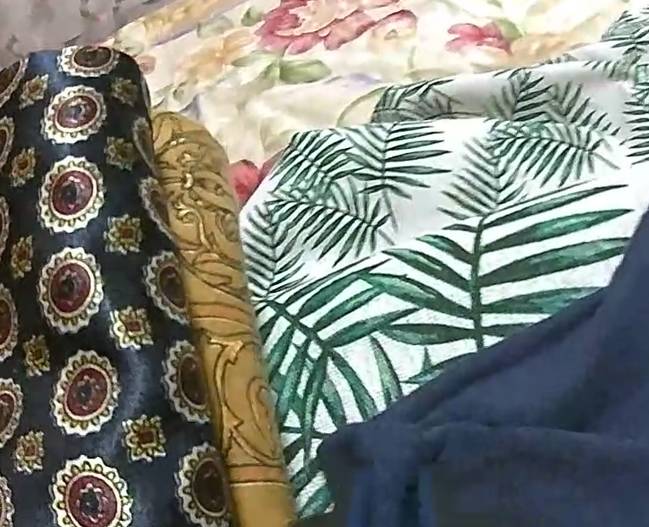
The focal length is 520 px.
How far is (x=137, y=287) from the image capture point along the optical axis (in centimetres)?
12.3

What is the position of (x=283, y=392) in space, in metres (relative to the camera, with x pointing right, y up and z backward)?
(-0.012, -0.037, -0.147)

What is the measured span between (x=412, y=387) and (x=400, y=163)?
12.60 inches

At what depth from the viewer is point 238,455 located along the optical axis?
12.5 cm

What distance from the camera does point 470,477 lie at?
0.109 m

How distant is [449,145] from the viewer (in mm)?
434

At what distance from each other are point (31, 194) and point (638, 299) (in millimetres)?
162

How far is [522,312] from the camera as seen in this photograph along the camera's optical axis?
134 mm

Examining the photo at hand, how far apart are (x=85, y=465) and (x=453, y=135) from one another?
0.408 meters

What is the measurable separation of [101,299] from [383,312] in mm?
79

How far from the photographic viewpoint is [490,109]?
0.487 meters

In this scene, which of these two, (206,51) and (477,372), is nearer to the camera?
(477,372)

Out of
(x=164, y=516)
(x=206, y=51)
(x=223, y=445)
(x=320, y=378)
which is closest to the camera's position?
(x=164, y=516)

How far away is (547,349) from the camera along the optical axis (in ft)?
0.397

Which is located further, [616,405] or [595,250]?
[595,250]

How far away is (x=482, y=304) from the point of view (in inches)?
5.53

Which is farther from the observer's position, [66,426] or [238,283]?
[238,283]

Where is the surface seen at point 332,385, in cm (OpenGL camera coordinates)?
(0.2, -3.4, -14.4)

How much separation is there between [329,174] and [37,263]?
1.088ft

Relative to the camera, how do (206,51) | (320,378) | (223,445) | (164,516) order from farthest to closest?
(206,51) → (320,378) → (223,445) → (164,516)

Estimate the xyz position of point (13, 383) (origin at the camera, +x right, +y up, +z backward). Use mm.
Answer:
(-83, -27, -118)

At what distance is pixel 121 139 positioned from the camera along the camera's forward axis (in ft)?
0.458

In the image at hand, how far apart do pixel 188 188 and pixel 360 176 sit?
284 mm
